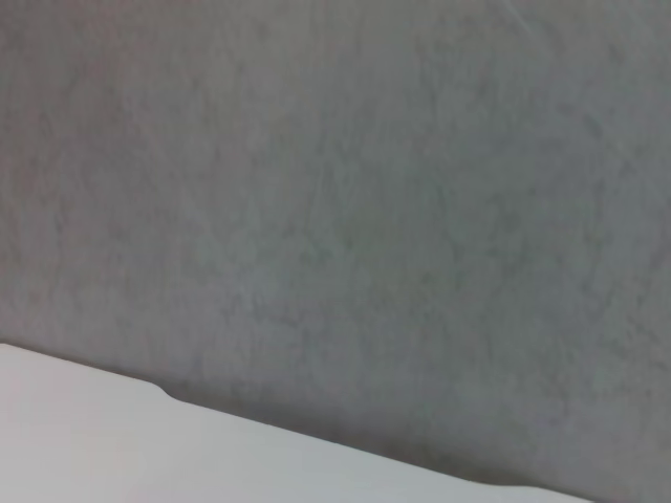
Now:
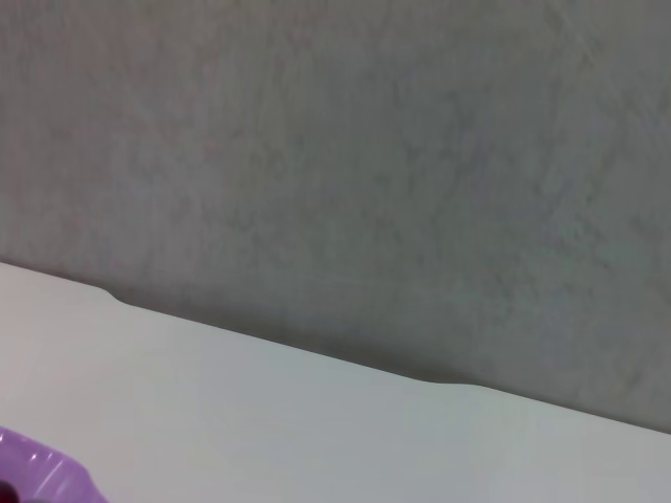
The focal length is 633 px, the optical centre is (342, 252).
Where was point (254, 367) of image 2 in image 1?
[307, 468]
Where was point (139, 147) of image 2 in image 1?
[195, 248]
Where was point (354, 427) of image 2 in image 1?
out of view
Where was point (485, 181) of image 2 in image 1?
[535, 280]
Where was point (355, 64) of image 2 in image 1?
[403, 170]
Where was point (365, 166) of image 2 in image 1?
[414, 265]
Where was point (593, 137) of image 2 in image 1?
[642, 238]
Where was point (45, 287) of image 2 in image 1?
[100, 384]
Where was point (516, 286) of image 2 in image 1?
[571, 385]
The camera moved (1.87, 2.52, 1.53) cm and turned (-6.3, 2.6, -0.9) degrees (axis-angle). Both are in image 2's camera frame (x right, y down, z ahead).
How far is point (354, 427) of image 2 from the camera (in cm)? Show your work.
In image 1: out of view, so can't triangulate
Depth ≈ 48.2 cm
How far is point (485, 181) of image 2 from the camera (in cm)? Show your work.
In image 1: (535, 280)
Lens distortion: small
Corrected for the turn = (535, 280) rotated by (6.3, -2.6, 0.9) degrees = (504, 213)
Disparity in y = 213 - 181 = 32 px
Pixels from centre = 213 - 252 = -39 px
Depth = (focal length * move down - pixels from centre * move ahead) / disparity = (633 * 2.52 - (-39) * 1.53) / 32 = (1595.16 - (-59.67)) / 32 = 1654.83 / 32 = 51.7 cm
